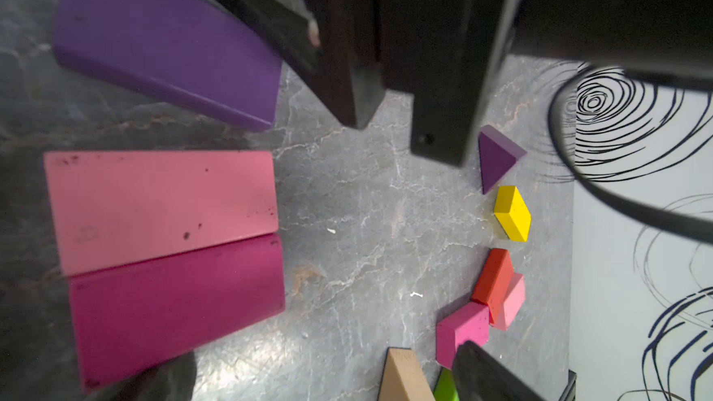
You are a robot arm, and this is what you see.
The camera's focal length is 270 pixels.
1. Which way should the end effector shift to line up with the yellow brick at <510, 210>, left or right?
right
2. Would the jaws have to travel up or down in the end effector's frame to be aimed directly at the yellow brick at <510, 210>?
down
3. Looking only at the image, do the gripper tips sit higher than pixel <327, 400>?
yes
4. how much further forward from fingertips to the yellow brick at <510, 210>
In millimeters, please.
168 mm
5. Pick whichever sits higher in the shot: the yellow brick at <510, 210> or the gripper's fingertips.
the yellow brick at <510, 210>
